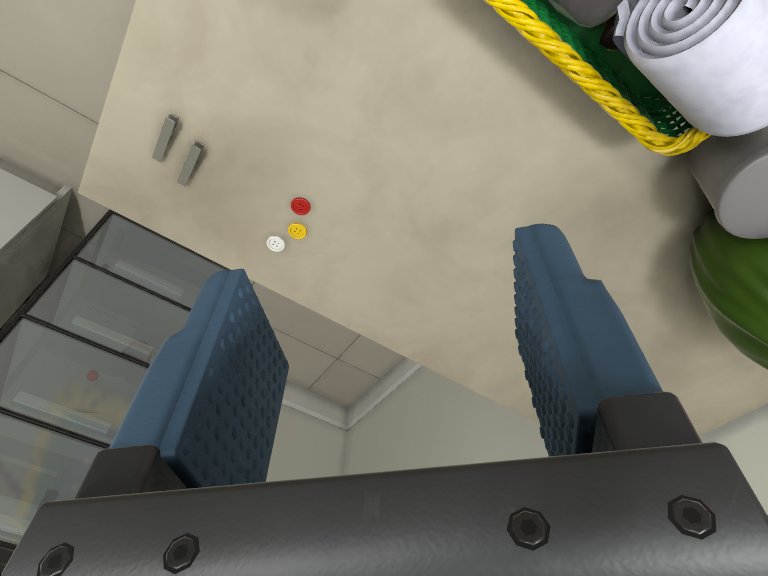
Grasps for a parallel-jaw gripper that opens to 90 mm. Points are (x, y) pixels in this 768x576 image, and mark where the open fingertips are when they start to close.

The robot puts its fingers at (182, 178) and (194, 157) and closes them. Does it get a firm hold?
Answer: No

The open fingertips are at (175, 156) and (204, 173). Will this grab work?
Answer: Yes

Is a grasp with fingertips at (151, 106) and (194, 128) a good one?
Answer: Yes

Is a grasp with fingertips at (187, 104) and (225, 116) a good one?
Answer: No

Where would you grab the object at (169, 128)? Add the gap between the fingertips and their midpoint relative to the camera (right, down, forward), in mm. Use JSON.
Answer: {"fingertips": [[149, 129], [180, 148]], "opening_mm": 32, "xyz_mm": [-214, -146, 484]}

